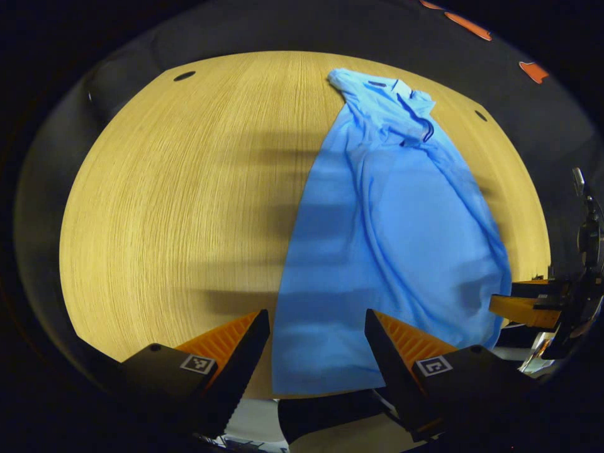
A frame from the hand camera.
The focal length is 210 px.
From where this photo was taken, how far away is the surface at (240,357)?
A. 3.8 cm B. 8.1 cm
B. 8.1 cm
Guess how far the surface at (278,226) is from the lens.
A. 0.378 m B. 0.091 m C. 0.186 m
C. 0.186 m
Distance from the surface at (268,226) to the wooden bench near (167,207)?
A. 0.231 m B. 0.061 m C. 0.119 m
C. 0.119 m
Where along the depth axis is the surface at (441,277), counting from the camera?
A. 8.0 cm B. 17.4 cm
B. 17.4 cm
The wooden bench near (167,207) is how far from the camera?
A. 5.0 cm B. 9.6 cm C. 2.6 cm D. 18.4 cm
D. 18.4 cm
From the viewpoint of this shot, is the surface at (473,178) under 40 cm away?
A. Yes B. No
A. Yes
